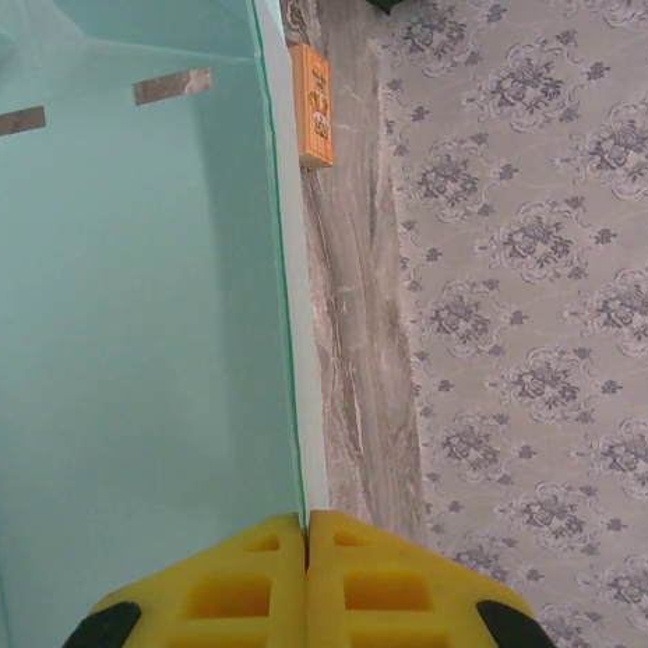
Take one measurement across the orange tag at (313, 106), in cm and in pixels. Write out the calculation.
Physical size ≈ 6.4 cm
Edges: (308, 46), (319, 168)
Size in pixels = sqrt((319 - 308)^2 + (168 - 46)^2) = 122 px
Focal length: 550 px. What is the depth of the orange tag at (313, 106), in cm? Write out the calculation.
Depth = focal length * physical size / size in pixels = 550 * 6.4 / 122 = 28.9 cm
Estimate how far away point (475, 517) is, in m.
0.49
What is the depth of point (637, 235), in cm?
39.2
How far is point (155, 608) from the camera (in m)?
0.06
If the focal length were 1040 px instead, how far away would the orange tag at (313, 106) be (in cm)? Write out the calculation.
Depth = focal length * physical size / size in pixels = 1040 * 6.4 / 122 = 54.6 cm
